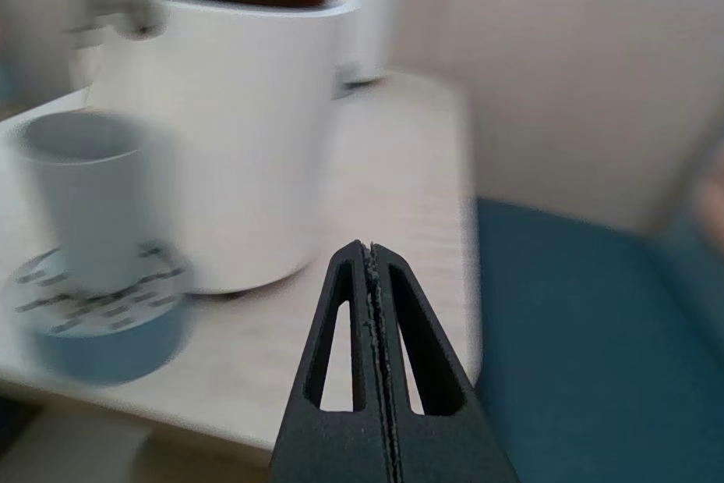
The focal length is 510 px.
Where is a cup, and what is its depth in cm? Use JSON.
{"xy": [80, 149], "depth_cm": 34.8}
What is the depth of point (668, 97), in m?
1.16
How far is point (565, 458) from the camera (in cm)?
73.2
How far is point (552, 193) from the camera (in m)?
1.37
